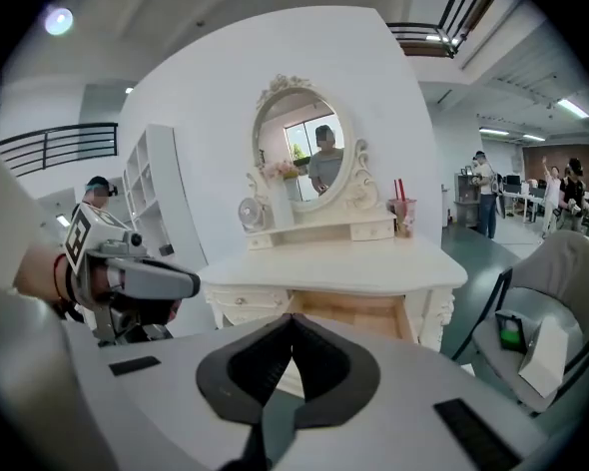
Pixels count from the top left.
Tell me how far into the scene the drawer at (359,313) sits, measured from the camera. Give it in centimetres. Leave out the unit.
40.3
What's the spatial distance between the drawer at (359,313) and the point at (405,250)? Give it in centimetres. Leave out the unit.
24.9
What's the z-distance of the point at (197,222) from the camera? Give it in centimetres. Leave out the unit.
114.8
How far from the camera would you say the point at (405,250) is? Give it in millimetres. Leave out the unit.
425
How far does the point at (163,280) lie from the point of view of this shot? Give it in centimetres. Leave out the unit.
11.4
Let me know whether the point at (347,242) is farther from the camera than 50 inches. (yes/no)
no
